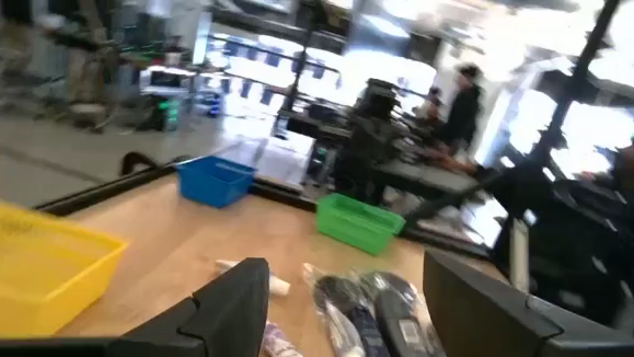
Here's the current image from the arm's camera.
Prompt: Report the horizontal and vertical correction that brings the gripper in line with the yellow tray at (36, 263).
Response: 28.9 centimeters left and 12.5 centimeters down

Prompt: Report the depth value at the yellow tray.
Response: approx. 35.6 centimeters

